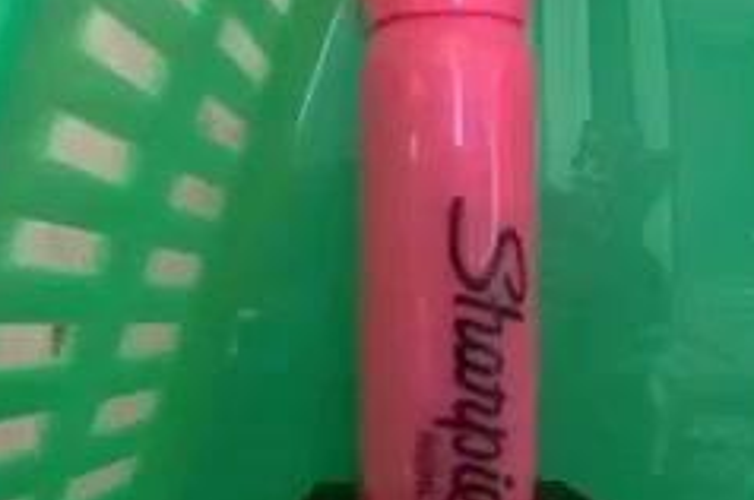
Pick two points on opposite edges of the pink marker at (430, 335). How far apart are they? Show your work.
Physical size ~ 1.5 cm
Opposite edges: (361, 335), (535, 335)
Apparent size = 535 - 361 = 174 px
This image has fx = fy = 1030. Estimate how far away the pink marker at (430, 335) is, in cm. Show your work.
Depth = focal length * physical size / apparent size = 1030 * 1.5 / 174 = 8.9 cm
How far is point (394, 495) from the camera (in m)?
0.091
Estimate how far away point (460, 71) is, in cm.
8.9
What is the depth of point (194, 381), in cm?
11.2
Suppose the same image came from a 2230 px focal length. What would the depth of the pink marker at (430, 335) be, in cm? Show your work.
Depth = focal length * physical size / apparent size = 2230 * 1.5 / 174 = 19.2 cm
